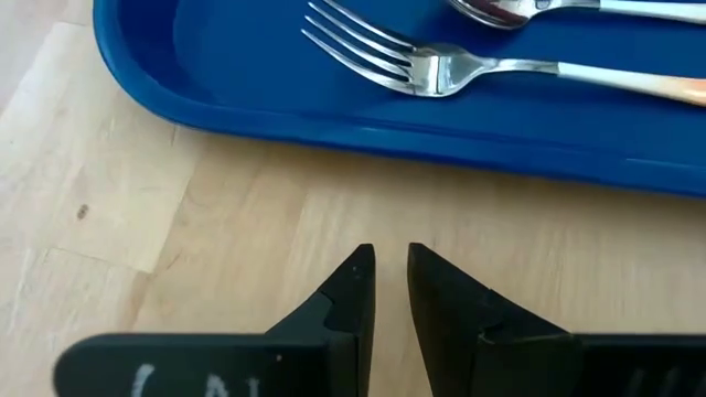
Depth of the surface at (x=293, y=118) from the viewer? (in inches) 4.5 in.
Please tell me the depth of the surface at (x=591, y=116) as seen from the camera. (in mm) 137 mm.
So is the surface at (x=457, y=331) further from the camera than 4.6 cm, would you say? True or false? True.
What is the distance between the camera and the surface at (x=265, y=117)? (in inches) 4.6 in.
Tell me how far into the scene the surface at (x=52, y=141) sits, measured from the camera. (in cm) 14.7 cm.
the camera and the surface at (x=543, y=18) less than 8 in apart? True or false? True.
